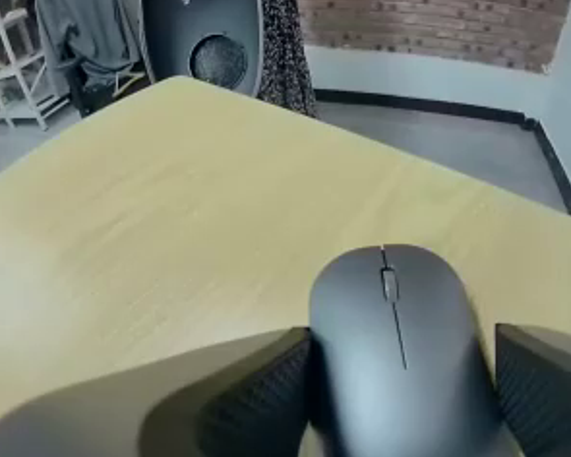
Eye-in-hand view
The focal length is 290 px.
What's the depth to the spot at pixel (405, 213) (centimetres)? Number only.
15.6

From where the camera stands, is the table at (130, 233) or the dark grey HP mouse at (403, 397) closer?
dark grey HP mouse

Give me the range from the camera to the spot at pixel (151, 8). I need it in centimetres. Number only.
65.3

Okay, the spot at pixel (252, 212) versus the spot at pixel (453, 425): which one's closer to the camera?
spot at pixel (453, 425)

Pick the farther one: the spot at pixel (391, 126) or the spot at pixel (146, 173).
spot at pixel (391, 126)

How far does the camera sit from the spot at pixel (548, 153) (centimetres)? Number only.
105.4

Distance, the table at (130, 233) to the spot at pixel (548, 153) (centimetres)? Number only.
170.3

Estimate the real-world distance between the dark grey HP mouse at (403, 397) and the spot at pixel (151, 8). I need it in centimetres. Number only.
91.6

